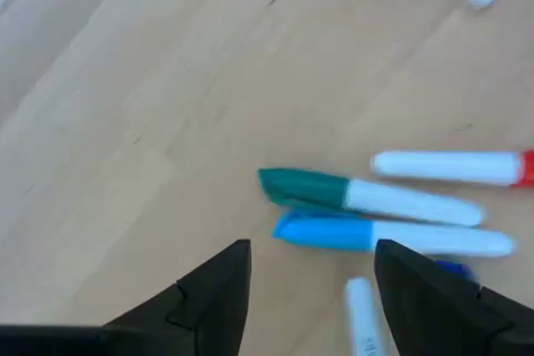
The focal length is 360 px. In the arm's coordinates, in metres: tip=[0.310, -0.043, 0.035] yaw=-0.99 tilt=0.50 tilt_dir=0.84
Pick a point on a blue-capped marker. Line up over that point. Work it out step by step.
Blue-capped marker: pixel (322, 231)
Going straight down, the gripper lands at: (308, 250)
Error right in the picture ≈ 0.005 m
Error up in the picture ≈ 0.008 m
Picture right, in the arm's axes = (cos(yaw), sin(yaw)) = (cos(-0.99), sin(-0.99)) = (0.549, -0.836)
Picture up, in the arm's axes = (-sin(yaw), cos(yaw)) = (0.836, 0.549)
Move = error right * picture right + error up * picture up = 0.005 * (0.549, -0.836) + 0.008 * (0.836, 0.549) = (0.009, 0.000) m
Target = tip + move = (0.310, -0.043) + (0.009, 0.000) = (0.319, -0.043) m
Length of the move = sqrt(0.009^2 + 0.000^2) = 0.009 m
Lined up to begin with (within 0.02 m)? 0.009 < 0.02, so yes
